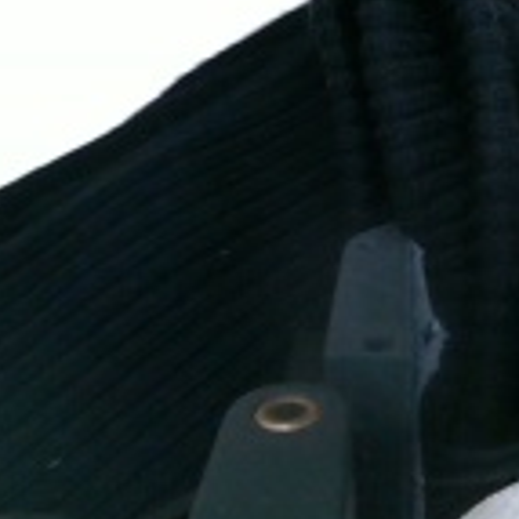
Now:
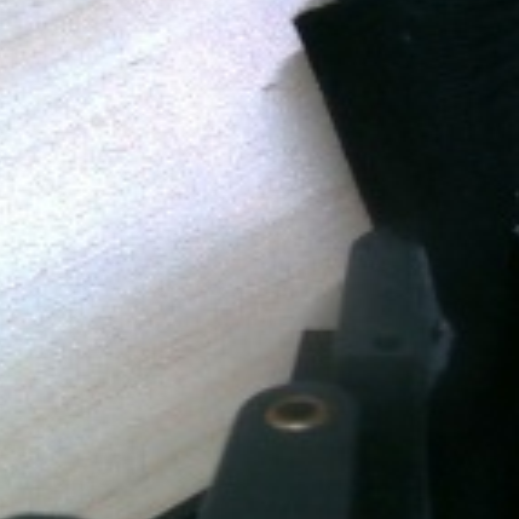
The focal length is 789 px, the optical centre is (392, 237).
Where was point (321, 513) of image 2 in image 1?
on the gripper
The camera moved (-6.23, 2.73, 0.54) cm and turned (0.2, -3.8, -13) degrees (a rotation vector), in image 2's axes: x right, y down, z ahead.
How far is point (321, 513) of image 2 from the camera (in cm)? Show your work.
Same point in image 1: it moves with the camera, so can't triangulate
Estimated depth ≈ 5.7 cm
